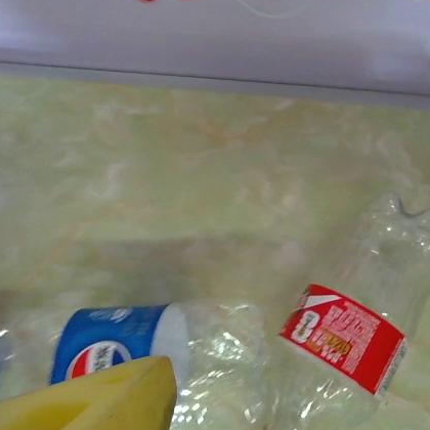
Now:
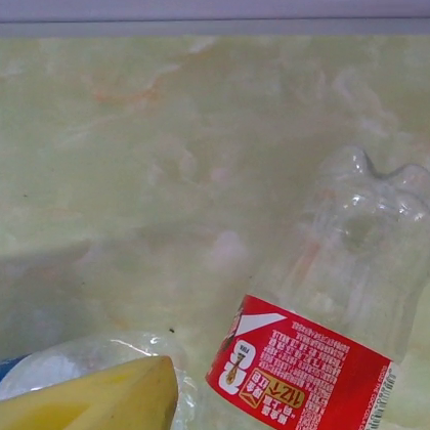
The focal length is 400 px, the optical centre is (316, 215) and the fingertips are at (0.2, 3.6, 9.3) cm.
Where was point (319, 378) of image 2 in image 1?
[359, 338]
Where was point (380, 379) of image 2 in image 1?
[396, 346]
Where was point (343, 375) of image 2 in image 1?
[374, 338]
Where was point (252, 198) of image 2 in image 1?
[311, 220]
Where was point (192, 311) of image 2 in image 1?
[262, 296]
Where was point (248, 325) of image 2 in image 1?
[314, 301]
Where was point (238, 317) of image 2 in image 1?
[304, 298]
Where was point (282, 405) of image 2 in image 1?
[334, 351]
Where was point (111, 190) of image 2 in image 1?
[212, 203]
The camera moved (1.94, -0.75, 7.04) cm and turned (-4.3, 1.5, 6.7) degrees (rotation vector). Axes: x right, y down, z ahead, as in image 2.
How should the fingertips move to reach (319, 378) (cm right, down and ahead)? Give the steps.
Match in image 1: (359, 338)
Lens distortion: small
With the camera's turn undone = (359, 338) rotated by (4.3, -1.5, -6.7) degrees = (360, 301)
Parallax in y = 301 - 378 = -77 px
Pixels from centre = 301 - 215 = 86 px
Depth = (focal length × move down - pixels from centre × move ahead) / parallax = (400 × (-0.75) - 86 × 7.04) / (-77) = (-300 - 605.44) / (-77) = -905.44 / (-77) = 11.8 cm
Right of the camera = (x - centre x) × depth / focal length = (319 - 316) × 11.8 / 400 = 0.1 cm
Down from the camera = (y - centre y) × depth / focal length = (378 - 215) × 11.8 / 400 = 4.8 cm
Offset = (right, down, depth) - fingertips = (0.1, 4.8, 11.8) - (0.2, 3.6, 9.3) = (-0.1, 1.2, 2.5) cm
Would closing now pinch that exact spot? no
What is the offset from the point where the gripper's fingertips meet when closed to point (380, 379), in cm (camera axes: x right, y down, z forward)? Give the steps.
Match in image 1: (396, 346)
Lens distortion: small
With the camera's turn undone = (396, 346) rotated by (4.3, -1.5, -6.7) degrees = (396, 304)
Parallax in y = 304 - 379 = -75 px
Pixels from centre = 304 - 215 = 89 px
Depth = (focal length × move down - pixels from centre × move ahead) / parallax = (400 × (-0.75) - 89 × 7.04) / (-75) = (-300 - 626.56) / (-75) = -926.56 / (-75) = 12.4 cm
Right of the camera = (x - centre x) × depth / focal length = (380 - 316) × 12.4 / 400 = 2.0 cm
Down from the camera = (y - centre y) × depth / focal length = (379 - 215) × 12.4 / 400 = 5.1 cm
Offset = (right, down, depth) - fingertips = (2.0, 5.1, 12.4) - (0.2, 3.6, 9.3) = (1.8, 1.5, 3.1) cm
Would closing now pinch that exact spot? no
